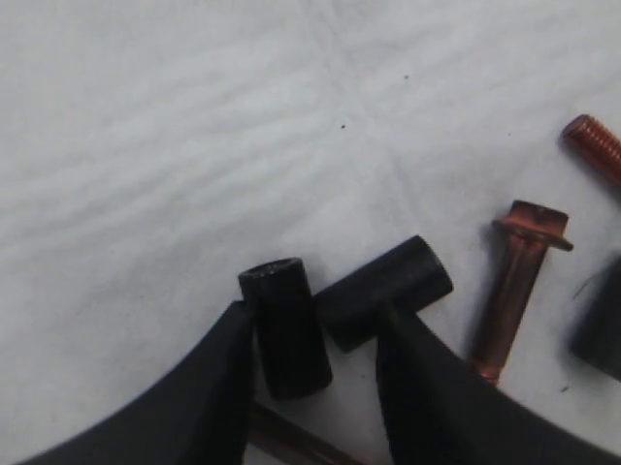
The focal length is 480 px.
The copper-coloured bolt at 519,281 lies at roughly 13.5cm from the camera.
Measured point to point, point 299,69 and the copper-coloured bolt at 519,281 are 8.6cm apart.
Looking through the camera, point 137,275 is about 13.7cm away.
The camera's distance to point 203,449 comes out to 6.7cm.
